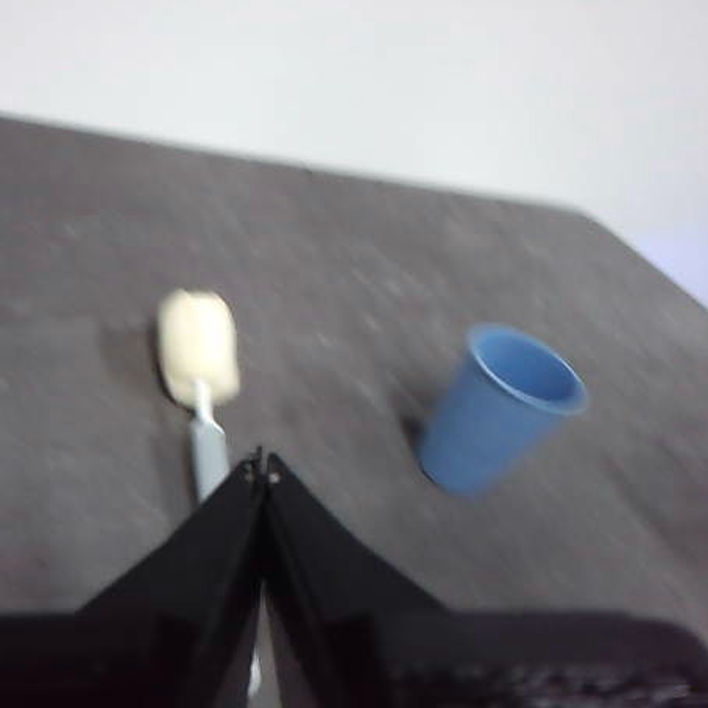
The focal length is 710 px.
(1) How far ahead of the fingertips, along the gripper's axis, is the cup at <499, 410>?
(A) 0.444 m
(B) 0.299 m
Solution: (B)
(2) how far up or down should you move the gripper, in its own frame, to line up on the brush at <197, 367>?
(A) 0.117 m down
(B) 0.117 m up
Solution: (A)
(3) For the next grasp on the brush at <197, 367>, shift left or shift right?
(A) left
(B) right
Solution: (A)
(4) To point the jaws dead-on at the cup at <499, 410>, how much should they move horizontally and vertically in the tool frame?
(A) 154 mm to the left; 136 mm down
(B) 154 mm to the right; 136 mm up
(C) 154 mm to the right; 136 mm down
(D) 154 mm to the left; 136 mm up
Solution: (C)
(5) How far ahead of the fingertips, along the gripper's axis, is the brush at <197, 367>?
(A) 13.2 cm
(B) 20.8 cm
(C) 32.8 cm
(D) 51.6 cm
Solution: (C)
